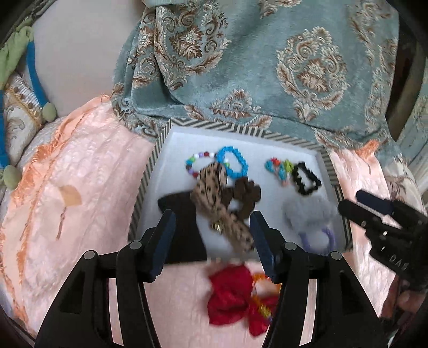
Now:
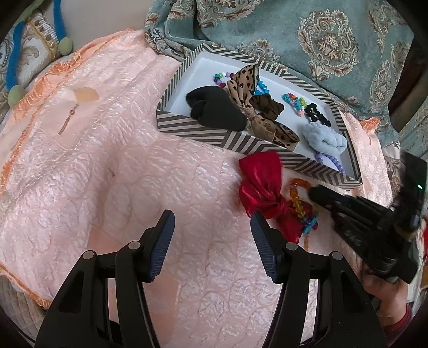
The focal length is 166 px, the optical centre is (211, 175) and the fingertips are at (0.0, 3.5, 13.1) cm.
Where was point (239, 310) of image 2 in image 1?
out of view
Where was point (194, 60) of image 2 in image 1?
[165, 141]
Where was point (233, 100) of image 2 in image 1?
[203, 206]
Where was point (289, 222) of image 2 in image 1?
[257, 320]
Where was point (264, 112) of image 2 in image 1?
[240, 205]
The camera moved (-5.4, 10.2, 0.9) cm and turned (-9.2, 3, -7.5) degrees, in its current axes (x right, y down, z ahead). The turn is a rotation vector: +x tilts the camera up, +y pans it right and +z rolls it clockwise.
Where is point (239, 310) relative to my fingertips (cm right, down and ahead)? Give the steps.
In image 1: out of view, so can't triangulate
Estimated depth ≈ 11.3 cm
Right of the camera ≈ 2.5 cm
Down from the camera ≈ 12.5 cm
Offset = (right, down, depth) - fingertips = (2.5, 12.5, 11.3) - (0.0, 3.5, 13.1) = (2.5, 9.0, -1.8) cm
Between the fingers? no
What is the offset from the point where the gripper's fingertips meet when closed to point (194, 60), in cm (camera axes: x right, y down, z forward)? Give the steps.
In image 1: (165, 141)
Lens distortion: too large to triangulate
Estimated depth ≈ 24.4 cm
Right of the camera ≈ -3.1 cm
Down from the camera ≈ -20.7 cm
Offset = (right, down, depth) - fingertips = (-3.1, -20.7, 24.4) - (0.0, 3.5, 13.1) = (-3.1, -24.2, 11.3) cm
Between the fingers? no
